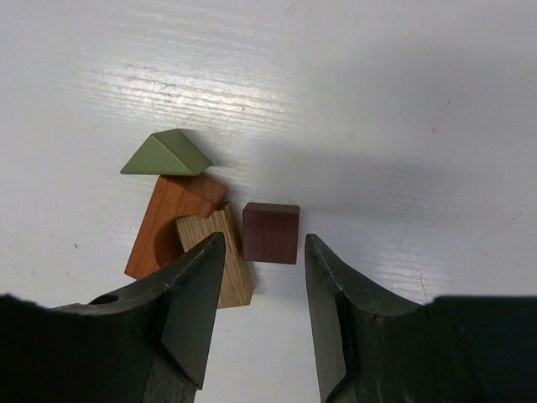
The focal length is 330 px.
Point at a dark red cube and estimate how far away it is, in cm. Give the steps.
Position in the image: (271, 231)
Endpoints: (268, 262), (271, 204)
Size in pixels = √((271 − 268)² + (262 − 204)²) = 58 px
True size ≈ 3.2 cm
Depth = focal length × true size / size in pixels = 330 × 3.2 / 58 = 18.2 cm
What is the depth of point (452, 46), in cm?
15.6
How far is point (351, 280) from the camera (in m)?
0.090
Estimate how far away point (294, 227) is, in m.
0.173
